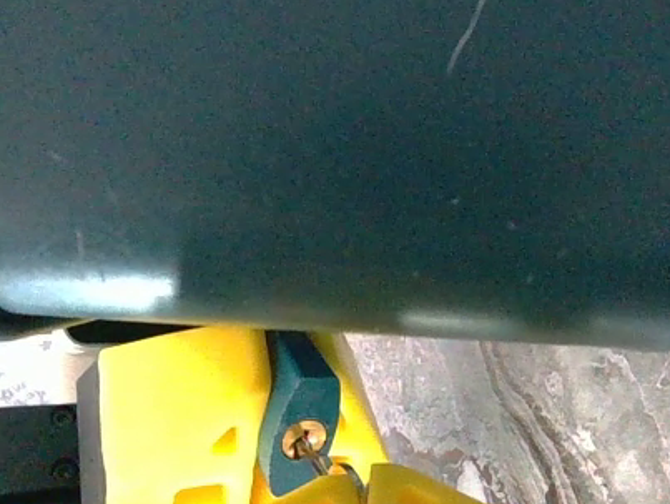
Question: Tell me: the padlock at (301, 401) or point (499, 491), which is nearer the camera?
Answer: Closer: the padlock at (301, 401)

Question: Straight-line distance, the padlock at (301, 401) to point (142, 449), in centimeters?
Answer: It comes to 2.8 cm.

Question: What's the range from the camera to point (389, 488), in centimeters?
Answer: Approximately 8.4 cm.

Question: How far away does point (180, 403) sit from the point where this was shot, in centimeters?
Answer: It's roughly 10.8 cm from the lens.

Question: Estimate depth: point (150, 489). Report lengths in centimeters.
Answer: Point (150, 489) sits about 10.9 cm away.

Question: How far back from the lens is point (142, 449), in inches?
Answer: Point (142, 449) sits about 4.2 in away.

